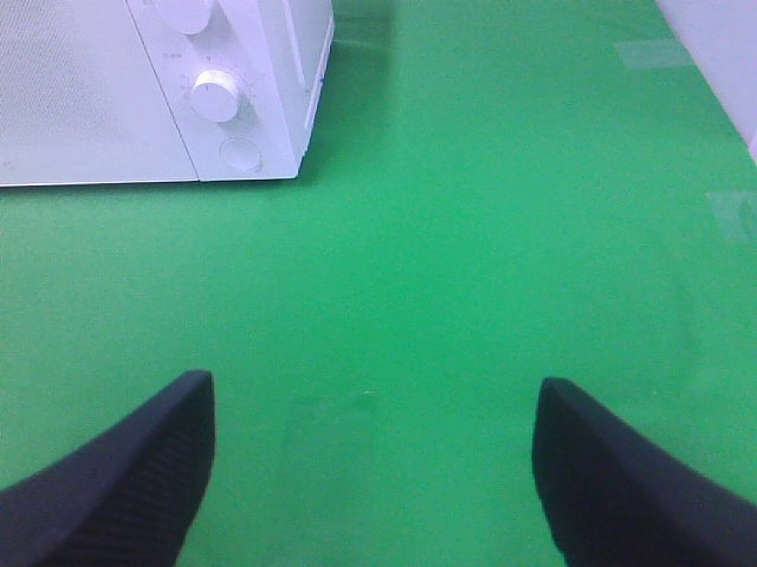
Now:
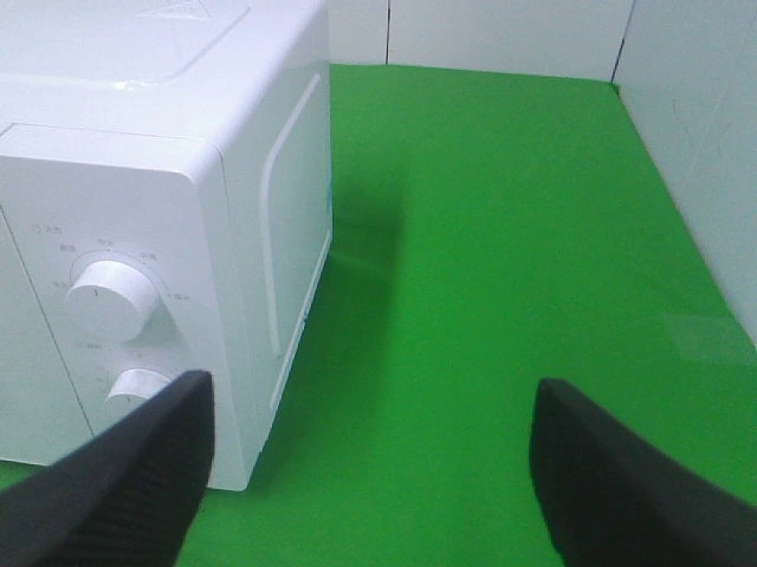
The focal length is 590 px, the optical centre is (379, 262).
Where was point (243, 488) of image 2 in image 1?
[295, 175]
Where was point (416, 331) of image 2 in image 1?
[413, 82]
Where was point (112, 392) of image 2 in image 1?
[194, 88]
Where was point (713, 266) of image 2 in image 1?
[661, 3]
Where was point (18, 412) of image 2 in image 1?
[128, 132]
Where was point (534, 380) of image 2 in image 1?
[508, 100]
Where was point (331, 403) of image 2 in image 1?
[351, 134]
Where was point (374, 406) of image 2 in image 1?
[384, 131]
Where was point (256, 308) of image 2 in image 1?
[282, 30]
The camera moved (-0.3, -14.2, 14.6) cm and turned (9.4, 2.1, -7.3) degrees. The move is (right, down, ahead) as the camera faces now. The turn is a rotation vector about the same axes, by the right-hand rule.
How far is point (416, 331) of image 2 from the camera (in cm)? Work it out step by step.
Same point in image 1: (413, 82)
Lens distortion: small
Corrected for the turn = (413, 82) rotated by (-9.4, -2.1, 7.3) degrees = (406, 188)
Parallax in y = 188 - 331 = -143 px
Pixels from centre = 188 - 262 = -74 px
Depth = (focal length * move down - pixels from centre * move ahead) / parallax = (590 * (-14.2) - (-74) * 14.6) / (-143) = (-8378 - (-1080.4)) / (-143) = -7297.6 / (-143) = 51.0 cm
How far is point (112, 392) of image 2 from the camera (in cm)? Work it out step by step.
Same point in image 1: (194, 88)
Lens distortion: small
Corrected for the turn = (194, 88) rotated by (-9.4, -2.1, 7.3) degrees = (194, 165)
Parallax in y = 165 - 392 = -227 px
Pixels from centre = 165 - 262 = -97 px
Depth = (focal length * move down - pixels from centre * move ahead) / parallax = (590 * (-14.2) - (-97) * 14.6) / (-227) = (-8378 - (-1416.2)) / (-227) = -6961.8 / (-227) = 30.7 cm
